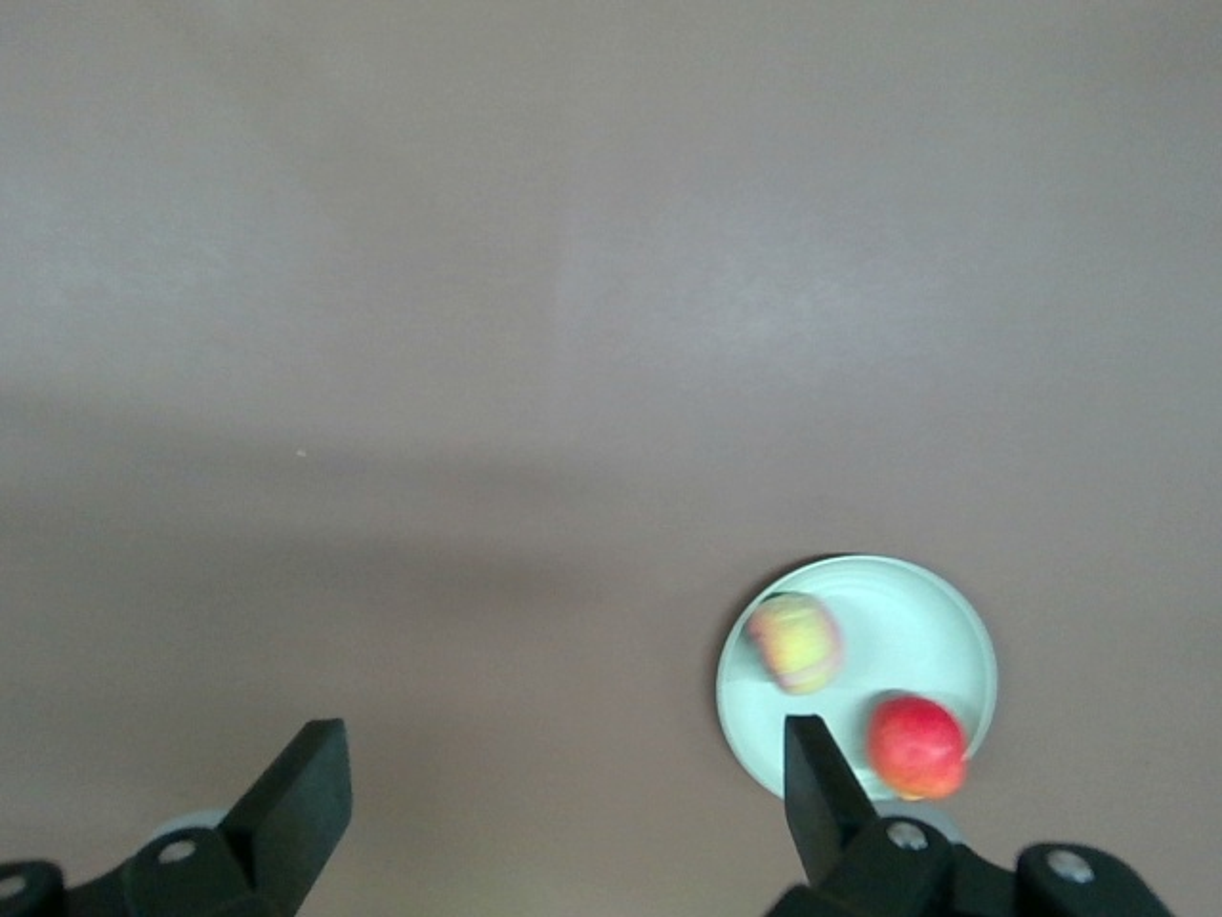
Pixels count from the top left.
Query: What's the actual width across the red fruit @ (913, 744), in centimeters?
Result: Just about 7.2 cm.
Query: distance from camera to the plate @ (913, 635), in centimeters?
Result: Estimated at 61.8 cm.
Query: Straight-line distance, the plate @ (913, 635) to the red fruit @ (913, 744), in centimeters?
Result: Around 9.2 cm, point to point.
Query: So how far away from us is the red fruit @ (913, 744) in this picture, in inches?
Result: Roughly 22.2 in.
